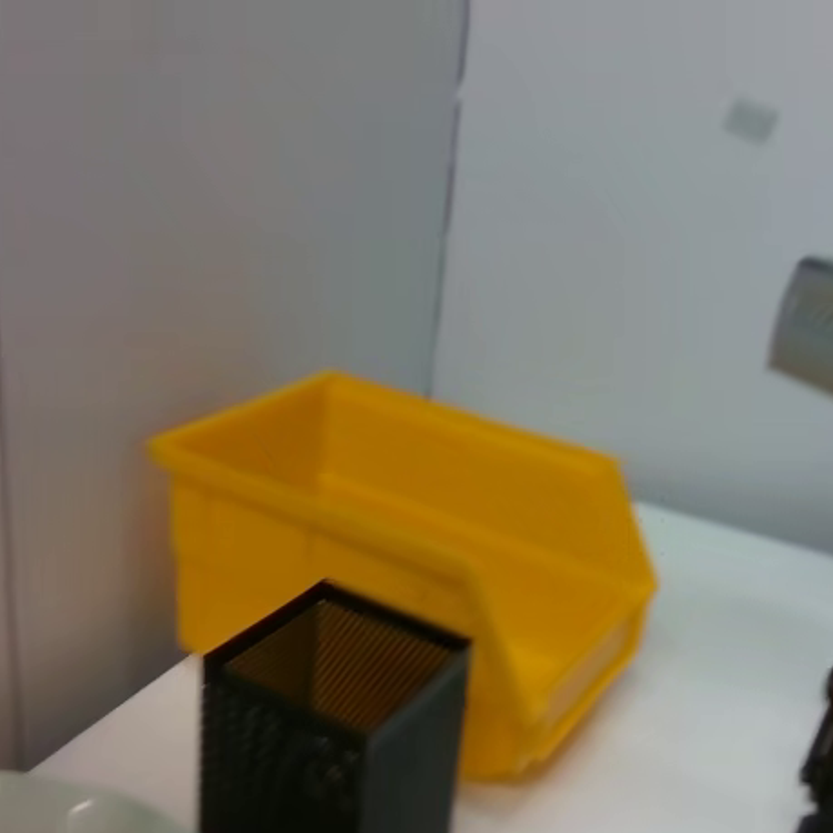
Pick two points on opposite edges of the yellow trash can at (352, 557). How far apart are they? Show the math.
True span: about 23.5 cm
Endpoints: (173, 501), (635, 647)
Span in pixels = sqrt((635 - 173)^2 + (647 - 501)^2) = 485 px
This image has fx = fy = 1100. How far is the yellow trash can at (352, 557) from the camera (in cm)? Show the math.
Depth = focal length * true span / span in pixels = 1100 * 23.5 / 485 = 53.3 cm
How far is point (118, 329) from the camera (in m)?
0.512
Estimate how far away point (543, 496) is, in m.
0.567
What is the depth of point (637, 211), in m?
0.753
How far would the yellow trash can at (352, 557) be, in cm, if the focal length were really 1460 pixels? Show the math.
Depth = focal length * true span / span in pixels = 1460 * 23.5 / 485 = 70.7 cm
